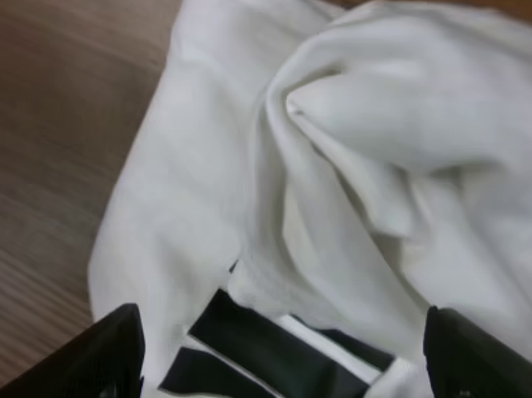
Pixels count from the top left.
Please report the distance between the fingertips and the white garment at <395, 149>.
0.068 metres
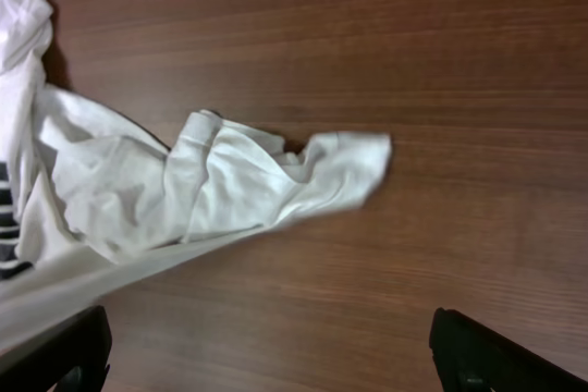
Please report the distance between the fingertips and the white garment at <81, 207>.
0.345 metres
